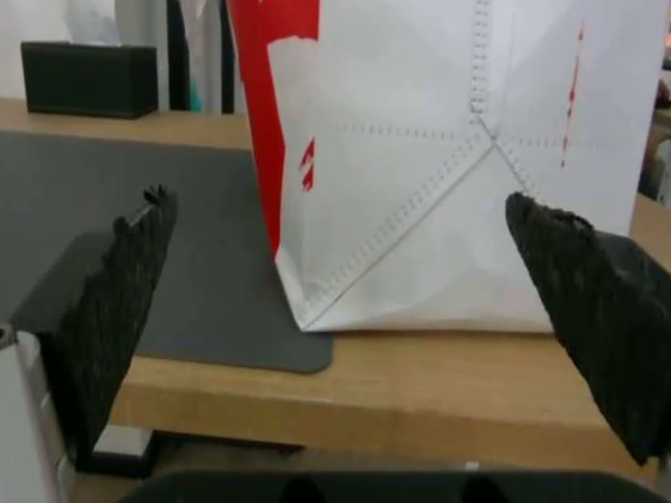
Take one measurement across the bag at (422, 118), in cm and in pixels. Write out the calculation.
Real size ≈ 23.2 cm
Endpoints: (248, 118), (652, 118)
Size in pixels = 652 − 248 = 404 px
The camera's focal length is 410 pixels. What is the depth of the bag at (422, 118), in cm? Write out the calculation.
Distance = focal length × real size / size in pixels = 410 × 23.2 / 404 = 23.5 cm
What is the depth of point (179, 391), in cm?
21.1
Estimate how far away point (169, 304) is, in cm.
26.9
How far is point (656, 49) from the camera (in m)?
0.217
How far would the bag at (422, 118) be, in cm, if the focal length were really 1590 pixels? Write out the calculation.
Distance = focal length × real size / size in pixels = 1590 × 23.2 / 404 = 91.3 cm
